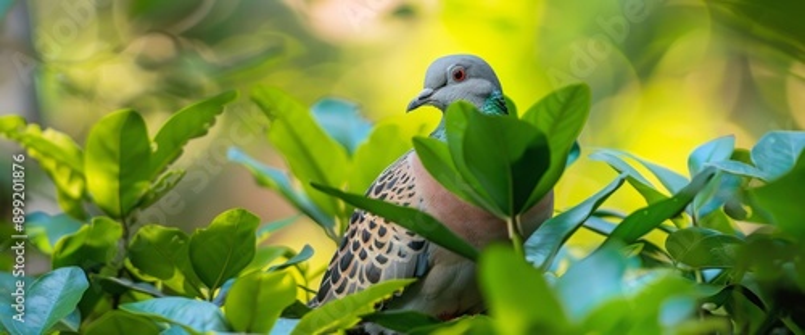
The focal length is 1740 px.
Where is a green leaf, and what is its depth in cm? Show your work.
Location: (409, 221)
Edges: (314, 184), (477, 252)
Apparent size = sqrt((477 - 314)^2 + (252 - 184)^2) = 177 px
Actual size ≈ 7.3 cm
Depth = focal length * actual size / apparent size = 1740 * 7.3 / 177 = 71.8 cm
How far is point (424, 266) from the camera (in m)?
0.888
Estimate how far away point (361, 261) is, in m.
0.905
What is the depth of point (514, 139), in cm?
69.7
